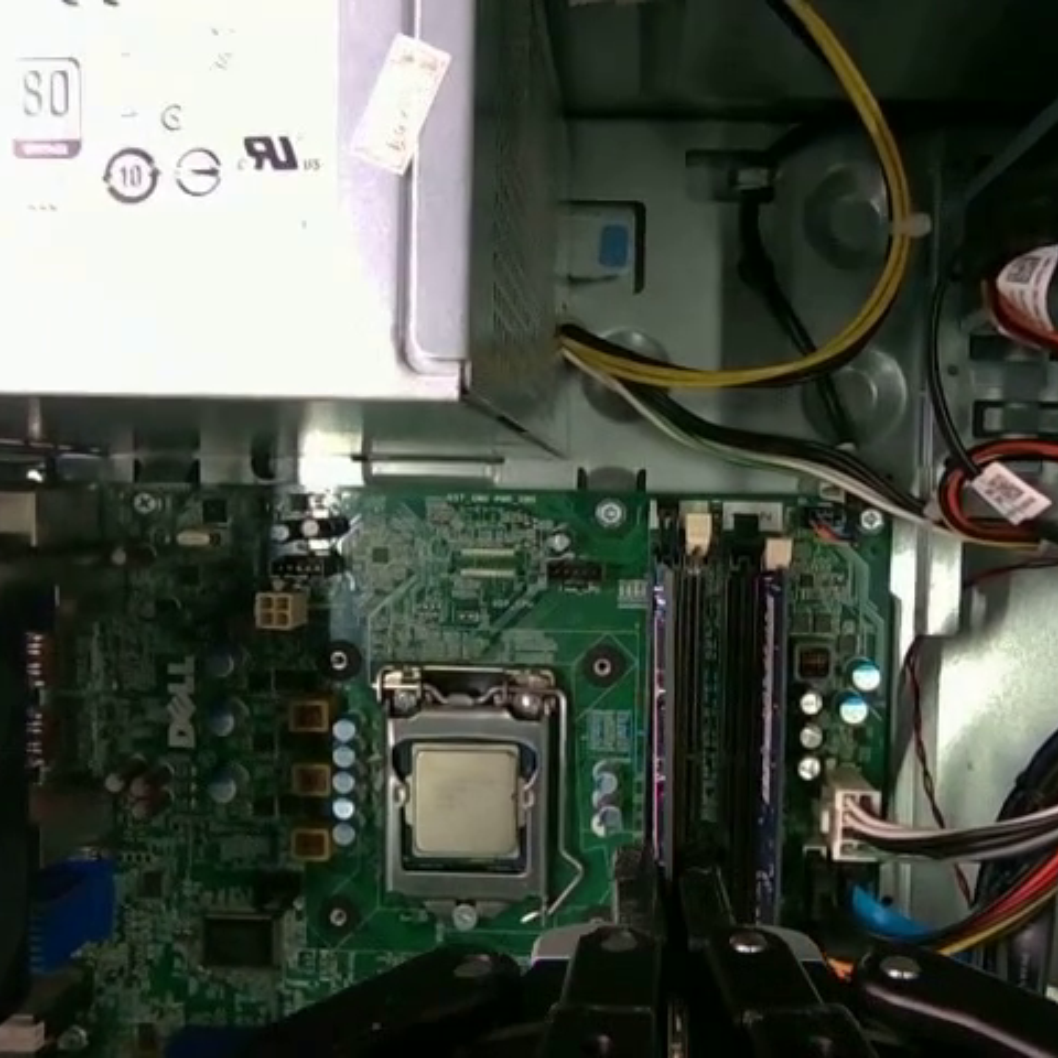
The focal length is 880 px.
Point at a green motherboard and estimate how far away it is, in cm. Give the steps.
Position in the image: (314, 688)
Edges: (54, 772), (887, 772)
Span in the image = 887 - 54 = 833 px
True span ≈ 23.9 cm
Distance = focal length · true span / span in the image = 880 · 23.9 / 833 = 25.2 cm
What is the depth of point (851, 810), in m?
0.223
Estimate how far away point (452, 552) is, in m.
0.247
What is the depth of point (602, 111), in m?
0.249
